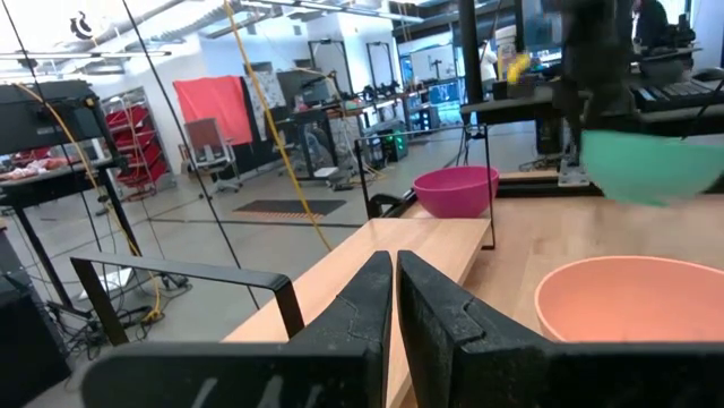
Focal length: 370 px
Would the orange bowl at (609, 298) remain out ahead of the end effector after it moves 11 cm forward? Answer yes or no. yes
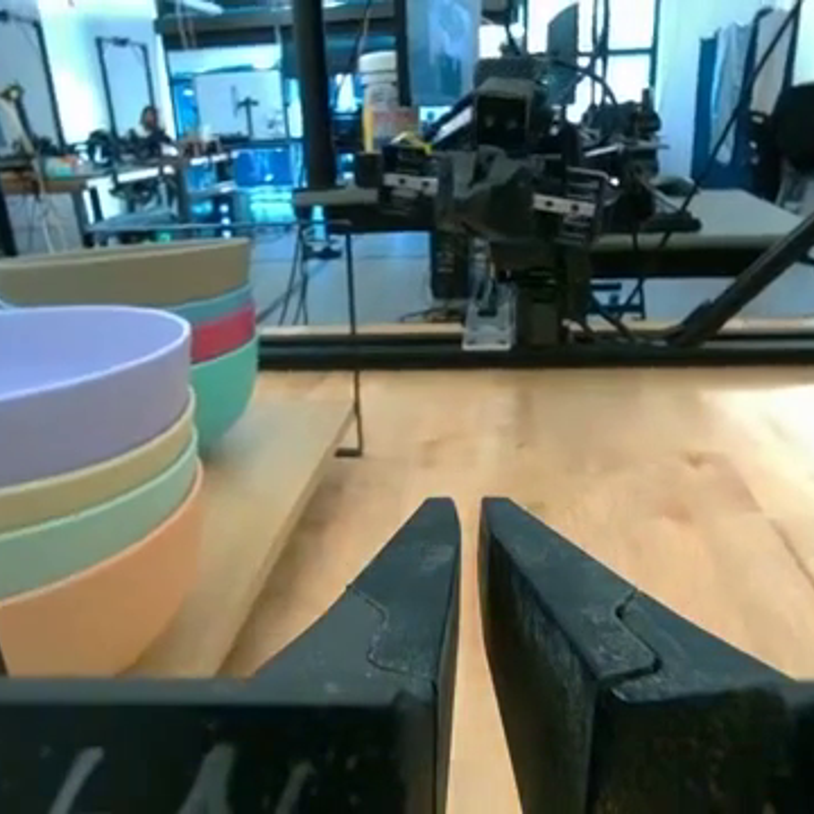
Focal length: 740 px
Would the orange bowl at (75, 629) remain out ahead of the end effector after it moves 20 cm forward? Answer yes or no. no
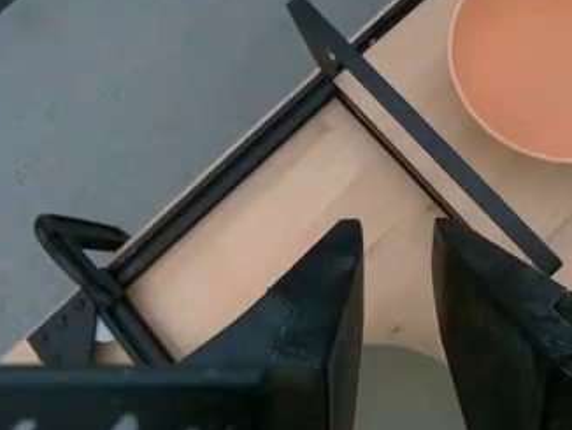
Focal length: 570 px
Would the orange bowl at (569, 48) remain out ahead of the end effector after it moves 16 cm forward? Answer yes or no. yes
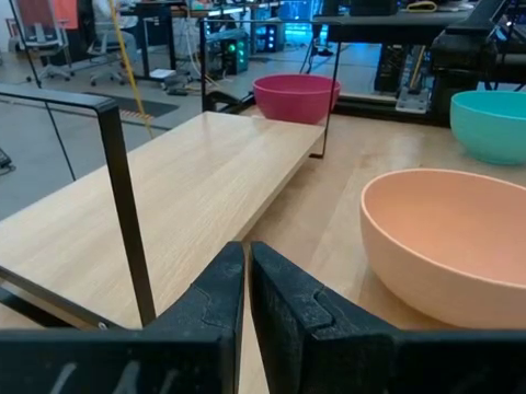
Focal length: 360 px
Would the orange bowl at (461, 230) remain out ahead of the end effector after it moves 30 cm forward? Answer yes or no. no
